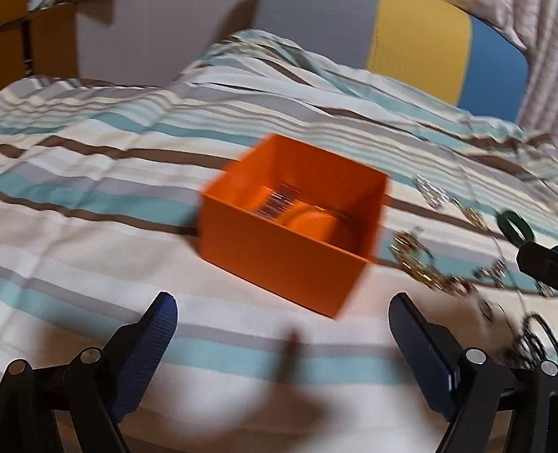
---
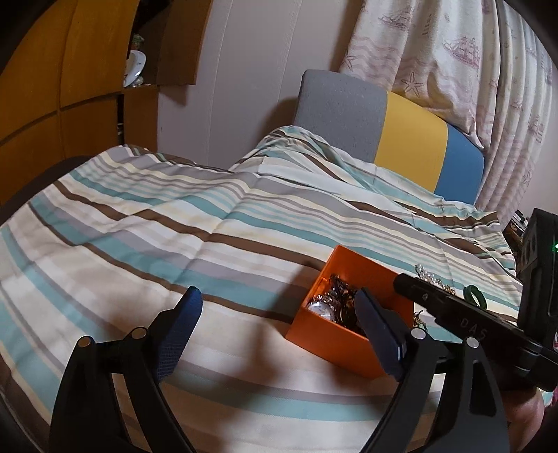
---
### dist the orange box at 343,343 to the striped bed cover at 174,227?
approx 0.242 metres

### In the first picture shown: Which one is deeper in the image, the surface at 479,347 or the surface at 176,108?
Farther: the surface at 176,108

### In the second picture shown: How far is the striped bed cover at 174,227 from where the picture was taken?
Looks like 0.264 metres.

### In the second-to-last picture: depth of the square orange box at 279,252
Somewhere near 0.159 metres.

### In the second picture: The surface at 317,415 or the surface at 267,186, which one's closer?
the surface at 317,415

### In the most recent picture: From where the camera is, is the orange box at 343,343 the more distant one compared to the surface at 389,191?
nope

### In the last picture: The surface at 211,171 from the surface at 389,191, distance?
It comes to 0.751 metres.

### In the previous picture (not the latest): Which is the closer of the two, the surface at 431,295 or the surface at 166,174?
The surface at 431,295, it seems.

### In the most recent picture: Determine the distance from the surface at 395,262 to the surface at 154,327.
That's roughly 0.338 metres.

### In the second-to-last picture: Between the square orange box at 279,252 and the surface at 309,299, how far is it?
0.037 metres

